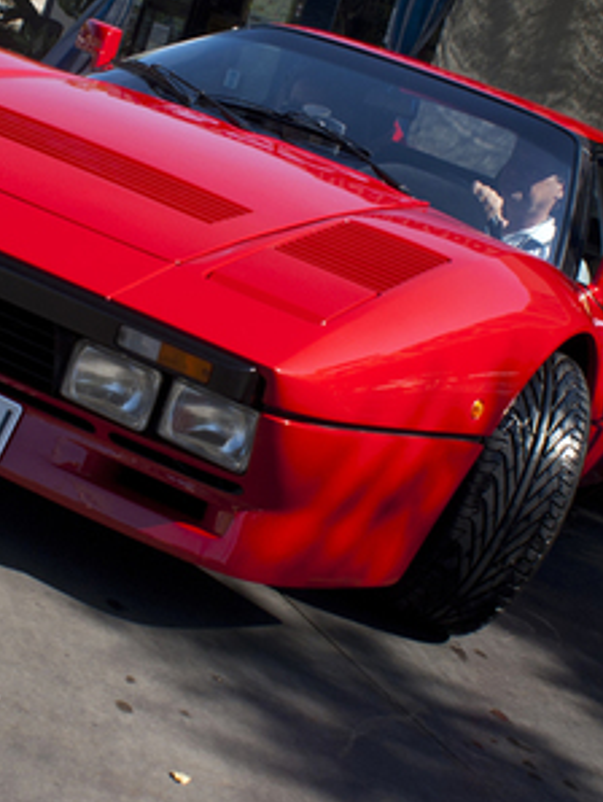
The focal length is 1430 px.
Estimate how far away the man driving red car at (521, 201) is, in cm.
367.6
